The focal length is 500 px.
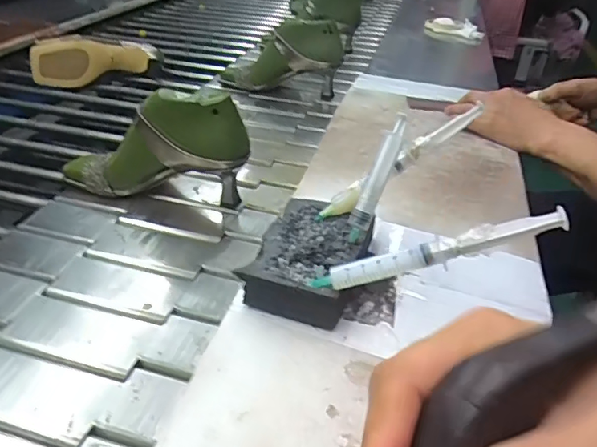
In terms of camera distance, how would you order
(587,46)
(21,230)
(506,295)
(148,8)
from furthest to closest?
(587,46) > (148,8) > (21,230) > (506,295)

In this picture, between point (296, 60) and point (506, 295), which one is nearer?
point (506, 295)

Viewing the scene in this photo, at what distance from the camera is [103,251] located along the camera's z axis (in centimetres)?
53.4

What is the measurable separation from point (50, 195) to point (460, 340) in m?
0.578

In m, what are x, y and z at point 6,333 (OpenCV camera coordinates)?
(-0.251, 0.095, 0.434)

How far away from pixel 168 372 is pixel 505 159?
0.491 meters

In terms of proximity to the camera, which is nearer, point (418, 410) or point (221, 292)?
point (418, 410)

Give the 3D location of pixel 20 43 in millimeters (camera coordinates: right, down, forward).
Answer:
(-586, -380, 1063)

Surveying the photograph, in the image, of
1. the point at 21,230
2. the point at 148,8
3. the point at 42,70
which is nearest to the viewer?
the point at 21,230

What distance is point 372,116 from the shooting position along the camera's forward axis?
74.6 cm

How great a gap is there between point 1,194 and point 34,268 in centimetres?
17.9

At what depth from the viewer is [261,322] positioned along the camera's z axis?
381mm

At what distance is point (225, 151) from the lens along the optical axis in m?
0.559

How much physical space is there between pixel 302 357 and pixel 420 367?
0.622 ft

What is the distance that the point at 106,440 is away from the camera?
356 millimetres

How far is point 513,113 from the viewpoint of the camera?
68.3 cm

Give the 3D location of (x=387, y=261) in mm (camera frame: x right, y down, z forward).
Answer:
(62, 26, 350)

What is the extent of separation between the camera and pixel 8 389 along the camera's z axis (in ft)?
1.277

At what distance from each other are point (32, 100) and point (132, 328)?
2.001 ft

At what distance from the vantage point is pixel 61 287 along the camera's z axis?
0.482 metres

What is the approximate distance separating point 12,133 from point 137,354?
514mm

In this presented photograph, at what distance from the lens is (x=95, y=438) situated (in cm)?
35.6

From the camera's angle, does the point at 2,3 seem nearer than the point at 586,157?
No
